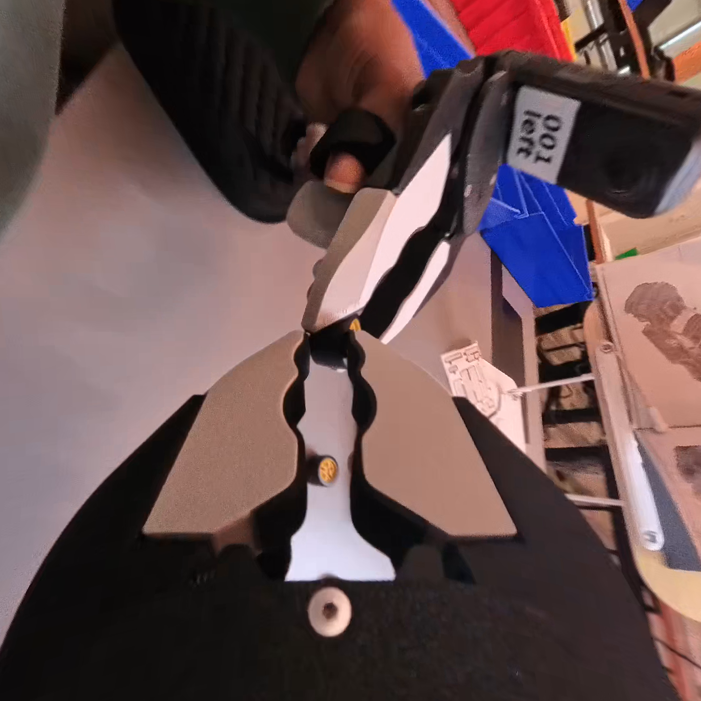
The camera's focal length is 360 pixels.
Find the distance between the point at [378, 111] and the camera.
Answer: 16.1 centimeters.
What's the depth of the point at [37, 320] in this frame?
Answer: 17.5 centimeters.
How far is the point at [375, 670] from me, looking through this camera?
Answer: 4.3 centimeters.
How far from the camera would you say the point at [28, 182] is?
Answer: 17.4 centimeters.
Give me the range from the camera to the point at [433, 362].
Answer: 45.2 centimeters.
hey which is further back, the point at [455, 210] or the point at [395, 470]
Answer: The point at [455, 210].
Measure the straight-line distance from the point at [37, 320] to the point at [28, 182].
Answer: 6.9 centimeters.
